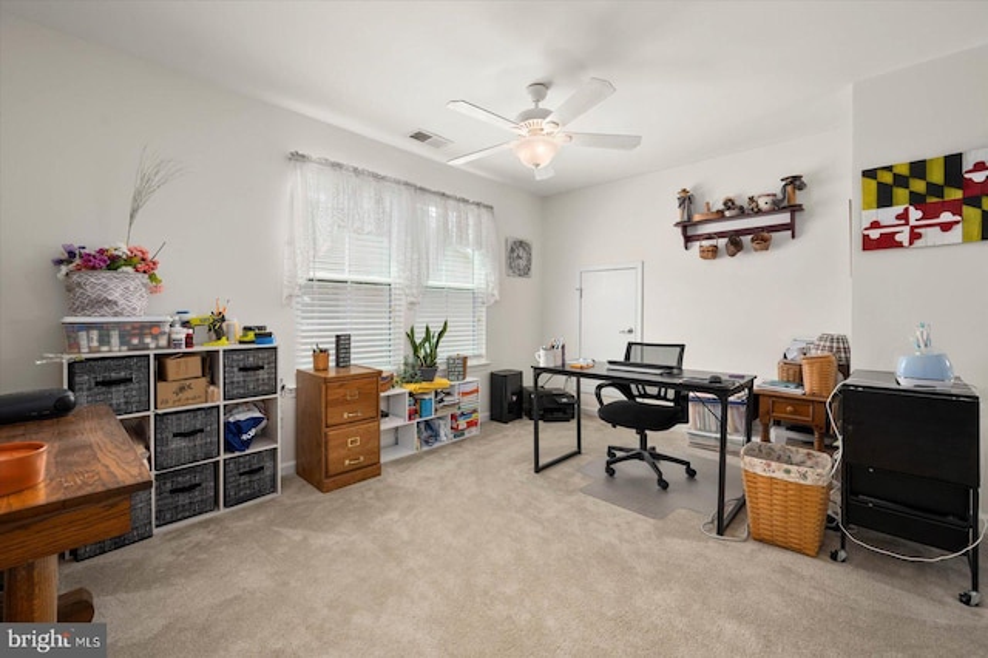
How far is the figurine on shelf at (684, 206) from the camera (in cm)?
434.0
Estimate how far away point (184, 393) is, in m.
2.497
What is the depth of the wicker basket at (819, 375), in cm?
299.6
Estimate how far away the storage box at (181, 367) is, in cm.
249.8
